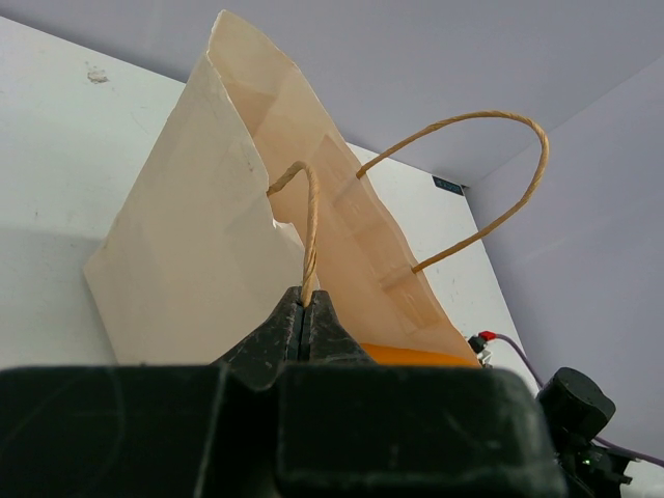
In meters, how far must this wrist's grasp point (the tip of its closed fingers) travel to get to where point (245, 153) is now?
0.113

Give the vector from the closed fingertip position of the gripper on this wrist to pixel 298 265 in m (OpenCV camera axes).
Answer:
(-0.008, -0.011, 0.059)

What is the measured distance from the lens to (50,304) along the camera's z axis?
0.406 m

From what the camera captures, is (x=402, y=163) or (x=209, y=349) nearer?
(x=209, y=349)

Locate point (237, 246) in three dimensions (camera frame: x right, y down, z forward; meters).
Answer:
(-0.051, -0.004, 0.240)

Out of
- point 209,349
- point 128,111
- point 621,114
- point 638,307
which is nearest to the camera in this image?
point 209,349

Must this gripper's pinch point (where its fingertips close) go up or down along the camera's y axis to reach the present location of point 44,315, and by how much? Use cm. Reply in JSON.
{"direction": "down", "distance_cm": 4.6}

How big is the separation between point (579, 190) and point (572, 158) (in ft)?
0.247

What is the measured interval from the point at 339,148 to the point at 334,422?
0.265 m

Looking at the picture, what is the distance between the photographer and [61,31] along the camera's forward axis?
55.9cm

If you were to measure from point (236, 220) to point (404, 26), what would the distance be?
1.801 ft

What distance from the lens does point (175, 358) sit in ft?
1.025

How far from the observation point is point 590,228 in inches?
32.33

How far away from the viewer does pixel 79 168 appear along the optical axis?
1.600 ft

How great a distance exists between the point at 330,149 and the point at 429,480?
271mm

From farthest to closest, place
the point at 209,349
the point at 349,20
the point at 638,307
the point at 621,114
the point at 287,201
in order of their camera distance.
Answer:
the point at 621,114 > the point at 638,307 > the point at 349,20 > the point at 287,201 > the point at 209,349

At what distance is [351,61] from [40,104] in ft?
1.494

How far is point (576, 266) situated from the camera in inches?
32.82

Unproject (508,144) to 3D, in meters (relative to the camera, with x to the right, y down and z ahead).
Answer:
(0.428, -0.251, 0.937)

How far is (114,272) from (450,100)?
67.8 cm

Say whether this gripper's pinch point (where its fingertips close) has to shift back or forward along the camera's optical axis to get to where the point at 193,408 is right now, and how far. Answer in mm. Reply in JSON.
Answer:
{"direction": "back", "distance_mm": 114}

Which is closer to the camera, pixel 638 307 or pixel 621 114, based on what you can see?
pixel 638 307

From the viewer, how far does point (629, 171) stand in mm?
780

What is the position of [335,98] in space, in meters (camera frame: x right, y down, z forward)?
(0.021, -0.282, 0.741)

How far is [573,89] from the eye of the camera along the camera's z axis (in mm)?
809

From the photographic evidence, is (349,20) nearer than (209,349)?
No

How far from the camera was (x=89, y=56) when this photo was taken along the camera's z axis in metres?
0.572
